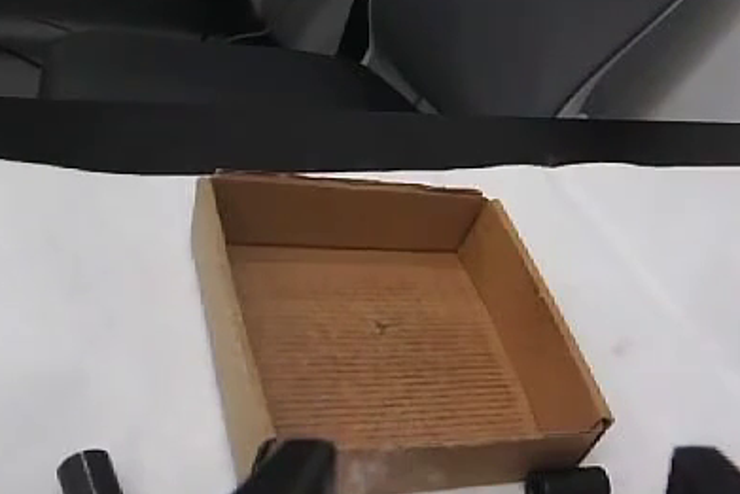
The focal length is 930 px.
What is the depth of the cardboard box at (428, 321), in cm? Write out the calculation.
Real size: about 15.7 cm
Opposite edges: (213, 344), (555, 308)
Apparent size = sqrt((555 - 213)^2 + (344 - 308)^2) = 344 px
Depth = focal length * real size / apparent size = 930 * 15.7 / 344 = 42.4 cm
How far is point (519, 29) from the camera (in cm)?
101.3
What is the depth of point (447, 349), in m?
0.454
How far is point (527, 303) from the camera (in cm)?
45.8
